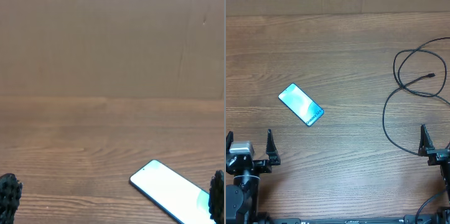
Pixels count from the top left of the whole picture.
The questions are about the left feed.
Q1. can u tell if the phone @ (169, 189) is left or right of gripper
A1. right

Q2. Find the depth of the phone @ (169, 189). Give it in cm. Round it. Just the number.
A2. 34

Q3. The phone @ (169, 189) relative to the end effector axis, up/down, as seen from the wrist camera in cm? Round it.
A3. down 19

